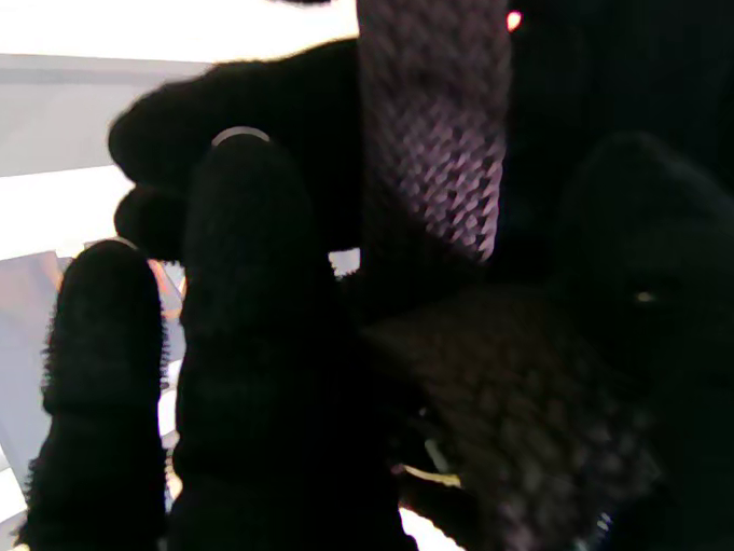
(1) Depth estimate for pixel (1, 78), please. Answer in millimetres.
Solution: 386 mm
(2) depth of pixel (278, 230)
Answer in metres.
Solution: 0.083 m
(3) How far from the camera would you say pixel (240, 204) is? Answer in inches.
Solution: 3.2 in
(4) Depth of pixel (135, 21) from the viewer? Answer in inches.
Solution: 15.2 in
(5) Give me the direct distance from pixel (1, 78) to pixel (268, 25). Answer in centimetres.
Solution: 19.3 cm
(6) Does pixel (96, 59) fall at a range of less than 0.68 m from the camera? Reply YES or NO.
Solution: YES
